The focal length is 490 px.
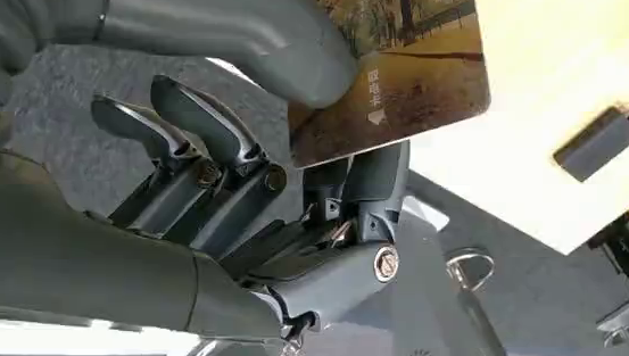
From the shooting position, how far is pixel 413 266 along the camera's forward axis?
153.1cm

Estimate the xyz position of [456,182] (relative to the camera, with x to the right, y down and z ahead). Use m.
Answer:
(0.127, 0.004, 0.432)

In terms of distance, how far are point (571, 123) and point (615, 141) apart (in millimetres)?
51

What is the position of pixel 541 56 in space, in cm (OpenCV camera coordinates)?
(16.9, -9.0, 34.9)

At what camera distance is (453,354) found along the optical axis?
1.327 m

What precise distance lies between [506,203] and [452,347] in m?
0.987

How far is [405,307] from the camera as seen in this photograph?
1.471 meters

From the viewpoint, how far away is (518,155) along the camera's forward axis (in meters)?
0.428

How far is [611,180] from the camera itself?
1.619 ft

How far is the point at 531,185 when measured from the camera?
46.7 cm

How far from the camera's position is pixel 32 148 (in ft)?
4.297

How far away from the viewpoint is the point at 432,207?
68.27 inches

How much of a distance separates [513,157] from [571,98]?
70 millimetres
